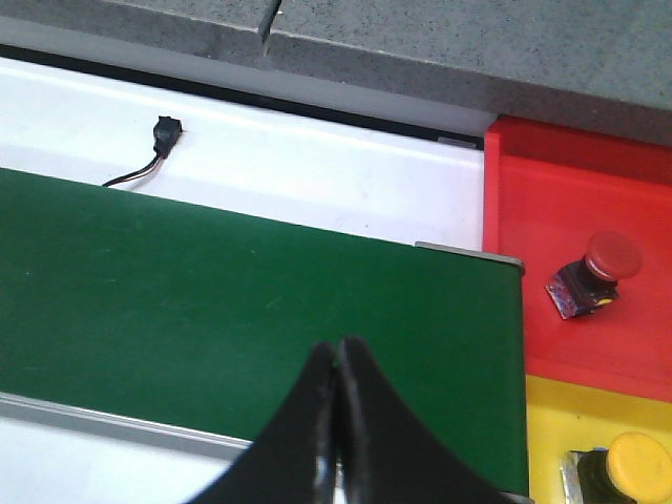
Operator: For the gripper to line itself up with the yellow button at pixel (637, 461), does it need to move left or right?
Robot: right
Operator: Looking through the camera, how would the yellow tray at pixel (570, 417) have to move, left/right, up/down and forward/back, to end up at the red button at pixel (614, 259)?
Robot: right 25 mm, then up 114 mm, then back 13 mm
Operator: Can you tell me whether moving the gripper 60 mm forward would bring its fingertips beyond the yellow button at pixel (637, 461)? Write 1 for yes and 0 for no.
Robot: 0
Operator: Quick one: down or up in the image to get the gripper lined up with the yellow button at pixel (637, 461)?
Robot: down
